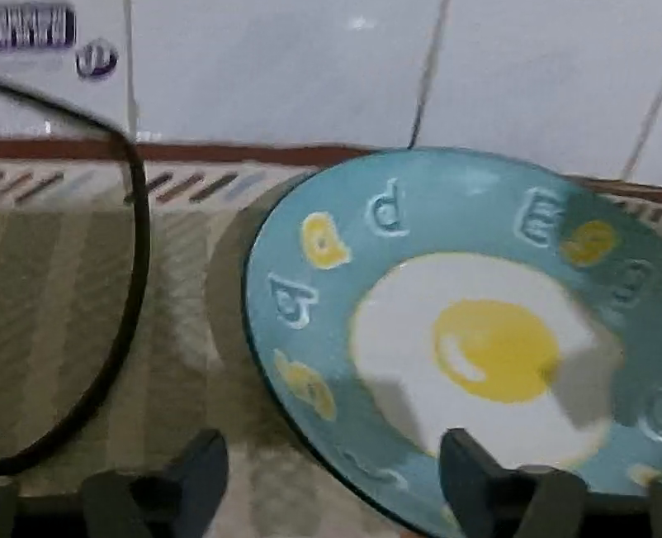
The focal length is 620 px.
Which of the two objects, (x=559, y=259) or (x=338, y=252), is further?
(x=559, y=259)

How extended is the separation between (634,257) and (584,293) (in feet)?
0.10

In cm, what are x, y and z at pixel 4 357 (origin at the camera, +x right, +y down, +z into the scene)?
(-11.9, 3.1, 20.1)

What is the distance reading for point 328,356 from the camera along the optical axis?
0.704ft

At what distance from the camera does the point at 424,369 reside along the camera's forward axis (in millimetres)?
220

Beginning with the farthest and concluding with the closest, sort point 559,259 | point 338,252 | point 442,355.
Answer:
point 559,259
point 338,252
point 442,355

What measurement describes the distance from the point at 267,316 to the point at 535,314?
0.12m

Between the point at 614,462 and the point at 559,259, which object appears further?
the point at 559,259

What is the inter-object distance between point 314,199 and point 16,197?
14.1 centimetres

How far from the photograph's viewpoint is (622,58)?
0.31 metres

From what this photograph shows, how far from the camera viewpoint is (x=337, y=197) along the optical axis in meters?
0.26

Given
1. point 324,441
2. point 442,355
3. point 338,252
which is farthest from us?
point 338,252

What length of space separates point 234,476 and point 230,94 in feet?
0.63

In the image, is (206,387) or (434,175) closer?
(206,387)

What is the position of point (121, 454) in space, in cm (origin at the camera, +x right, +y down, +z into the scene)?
(-6.8, 6.0, 18.5)

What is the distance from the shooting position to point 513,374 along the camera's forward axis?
22.3 centimetres

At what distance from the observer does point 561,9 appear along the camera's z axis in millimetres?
285

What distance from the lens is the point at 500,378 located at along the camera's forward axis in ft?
0.72

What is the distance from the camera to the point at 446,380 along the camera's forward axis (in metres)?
0.22

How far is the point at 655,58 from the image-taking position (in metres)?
0.31

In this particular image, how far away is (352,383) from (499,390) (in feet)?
0.18

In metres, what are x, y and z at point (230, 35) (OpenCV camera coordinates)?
(-0.047, -0.111, 0.276)

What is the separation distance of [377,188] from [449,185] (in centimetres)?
3.6
